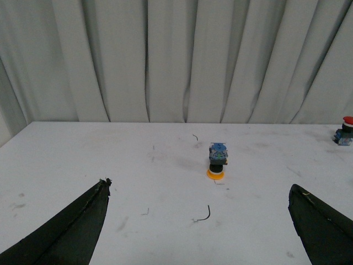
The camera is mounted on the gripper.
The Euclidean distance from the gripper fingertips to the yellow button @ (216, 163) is 14.7 inches.
